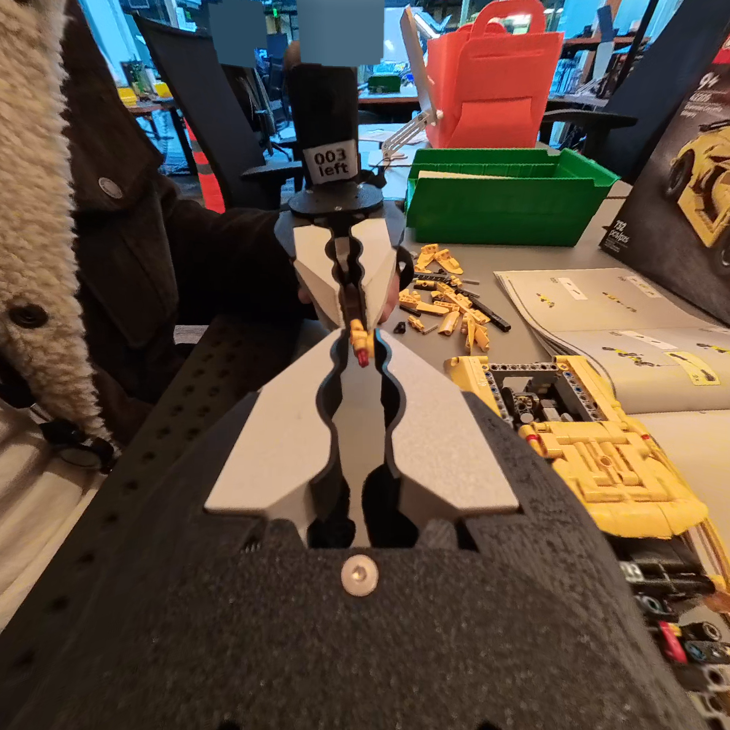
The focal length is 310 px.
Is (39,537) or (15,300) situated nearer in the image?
(15,300)

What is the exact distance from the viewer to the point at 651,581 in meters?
0.146

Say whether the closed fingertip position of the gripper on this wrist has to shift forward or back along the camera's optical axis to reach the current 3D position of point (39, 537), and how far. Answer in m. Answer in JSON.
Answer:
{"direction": "forward", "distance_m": 0.049}

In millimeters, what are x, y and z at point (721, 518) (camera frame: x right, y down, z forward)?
(224, 97, 193)

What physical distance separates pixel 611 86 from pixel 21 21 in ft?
11.918

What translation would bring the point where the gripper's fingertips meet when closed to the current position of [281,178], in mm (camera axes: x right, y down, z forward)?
(-237, -514, 716)

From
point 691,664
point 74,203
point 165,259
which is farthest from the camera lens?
point 165,259

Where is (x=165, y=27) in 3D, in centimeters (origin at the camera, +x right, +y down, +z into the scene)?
(-51.5, -87.2, 79.1)

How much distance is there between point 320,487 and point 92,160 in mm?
281

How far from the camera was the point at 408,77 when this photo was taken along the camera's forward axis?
9.906ft

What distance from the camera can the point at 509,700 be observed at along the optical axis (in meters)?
0.038

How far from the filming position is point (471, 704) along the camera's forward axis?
3.8 centimetres

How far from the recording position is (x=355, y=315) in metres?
0.250

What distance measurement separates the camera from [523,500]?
65 mm

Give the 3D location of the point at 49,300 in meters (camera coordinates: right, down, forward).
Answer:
(-0.175, -0.036, 0.170)

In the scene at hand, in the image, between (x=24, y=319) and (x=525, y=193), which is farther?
(x=525, y=193)

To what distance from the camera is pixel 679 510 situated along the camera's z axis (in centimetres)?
14.5

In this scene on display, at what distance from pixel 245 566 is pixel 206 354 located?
0.943 feet

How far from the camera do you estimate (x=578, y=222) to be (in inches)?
18.69

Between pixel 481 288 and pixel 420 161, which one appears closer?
pixel 481 288

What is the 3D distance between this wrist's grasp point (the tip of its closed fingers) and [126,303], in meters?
0.210

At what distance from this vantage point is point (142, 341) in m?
0.256

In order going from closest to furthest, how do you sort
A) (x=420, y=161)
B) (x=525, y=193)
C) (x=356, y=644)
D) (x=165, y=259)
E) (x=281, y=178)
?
(x=356, y=644), (x=165, y=259), (x=525, y=193), (x=420, y=161), (x=281, y=178)

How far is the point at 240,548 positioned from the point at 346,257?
0.711 feet

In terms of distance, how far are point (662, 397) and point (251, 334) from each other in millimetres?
372

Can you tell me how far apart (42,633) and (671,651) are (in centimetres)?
30.1

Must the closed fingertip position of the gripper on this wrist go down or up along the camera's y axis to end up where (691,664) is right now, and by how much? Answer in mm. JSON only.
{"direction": "down", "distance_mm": 149}
